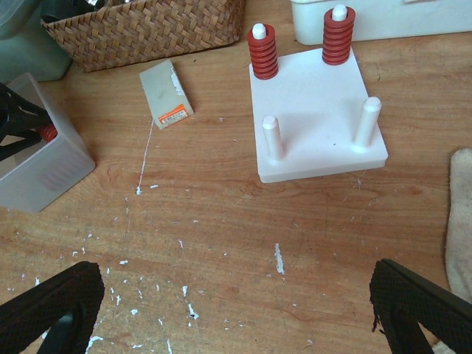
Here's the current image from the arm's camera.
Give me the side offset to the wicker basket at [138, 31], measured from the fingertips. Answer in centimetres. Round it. Just about 13 centimetres left.
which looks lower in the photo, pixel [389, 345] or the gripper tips In the photo, pixel [389, 345] appears lower than the gripper tips.
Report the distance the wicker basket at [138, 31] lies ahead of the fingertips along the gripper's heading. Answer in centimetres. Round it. Around 34 centimetres to go.
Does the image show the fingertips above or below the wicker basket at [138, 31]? In the image, the fingertips are below the wicker basket at [138, 31].
